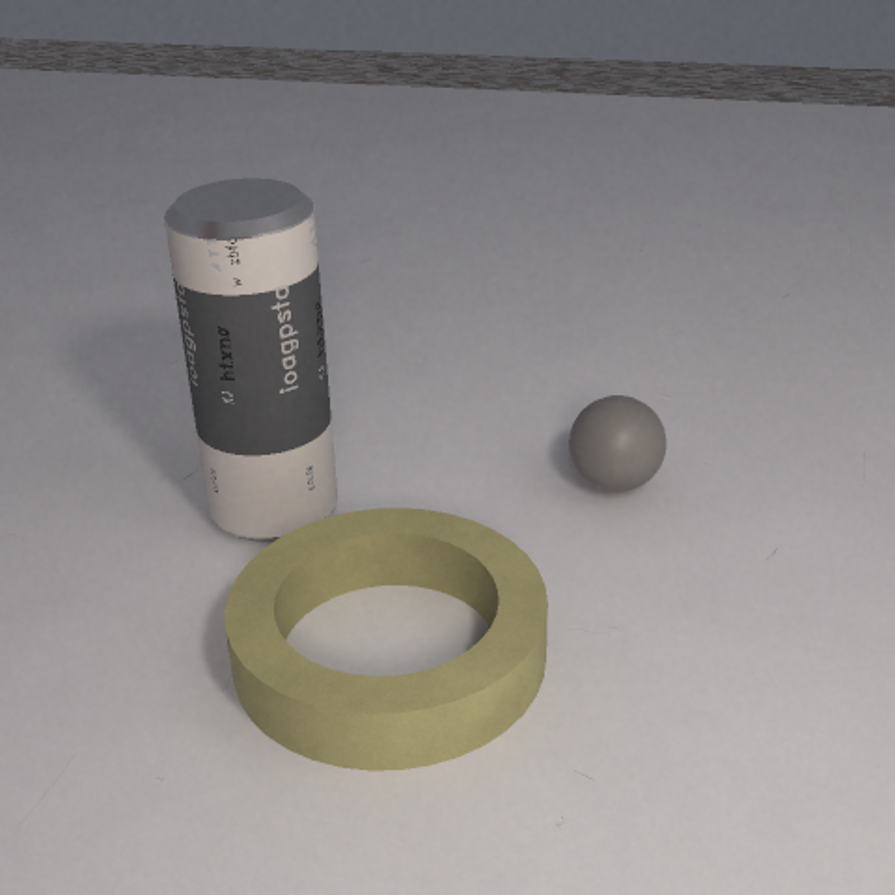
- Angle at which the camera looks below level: 32°
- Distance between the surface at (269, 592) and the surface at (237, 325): 94 millimetres
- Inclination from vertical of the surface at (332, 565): 0°
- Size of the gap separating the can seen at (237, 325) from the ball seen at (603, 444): 97 millimetres
